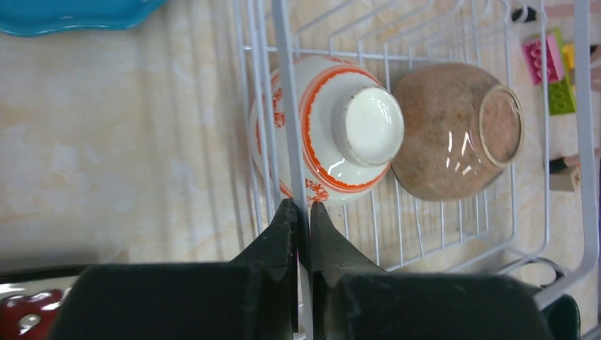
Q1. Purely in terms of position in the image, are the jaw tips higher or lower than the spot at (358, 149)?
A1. lower

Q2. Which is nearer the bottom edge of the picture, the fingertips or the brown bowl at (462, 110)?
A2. the fingertips

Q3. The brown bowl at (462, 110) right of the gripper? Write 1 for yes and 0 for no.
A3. 1

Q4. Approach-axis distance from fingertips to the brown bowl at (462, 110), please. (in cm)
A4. ~10.8 cm

